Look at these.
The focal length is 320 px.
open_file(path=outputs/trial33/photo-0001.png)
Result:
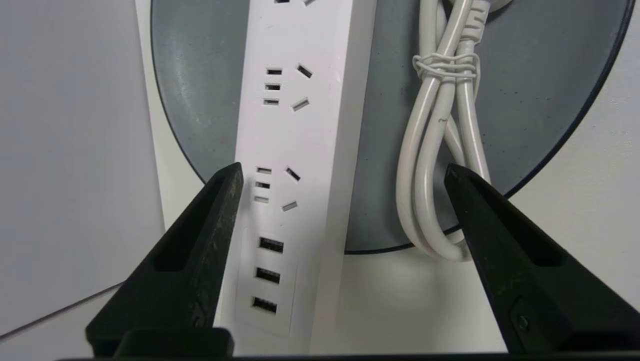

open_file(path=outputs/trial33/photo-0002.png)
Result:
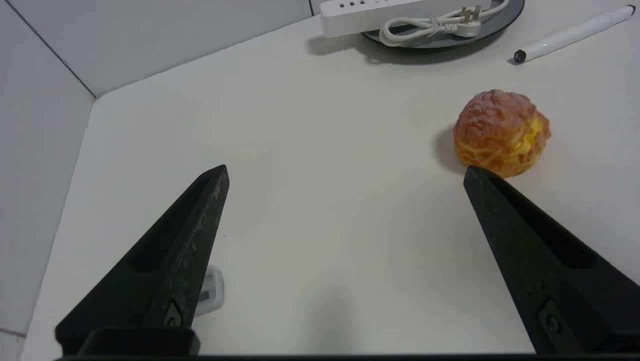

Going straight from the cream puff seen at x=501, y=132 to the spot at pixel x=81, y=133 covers 0.55 m.
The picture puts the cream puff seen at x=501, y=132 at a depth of 0.26 m.
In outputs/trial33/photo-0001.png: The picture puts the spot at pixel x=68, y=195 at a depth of 0.19 m.
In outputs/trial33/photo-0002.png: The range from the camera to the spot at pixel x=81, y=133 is 0.48 m.
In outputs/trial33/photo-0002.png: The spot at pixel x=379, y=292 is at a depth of 0.25 m.
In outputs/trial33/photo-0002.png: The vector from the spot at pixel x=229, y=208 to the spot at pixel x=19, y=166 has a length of 0.24 m.
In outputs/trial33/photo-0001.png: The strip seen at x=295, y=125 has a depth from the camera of 0.13 m.
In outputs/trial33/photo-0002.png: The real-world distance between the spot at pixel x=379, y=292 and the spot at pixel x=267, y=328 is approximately 0.09 m.
